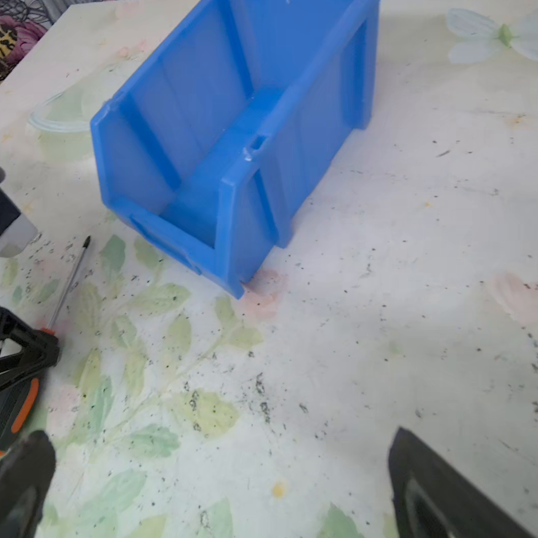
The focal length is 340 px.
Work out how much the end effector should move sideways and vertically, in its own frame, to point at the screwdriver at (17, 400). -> 0.166m to the left, then 0.142m down
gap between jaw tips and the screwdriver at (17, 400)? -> 0.261m
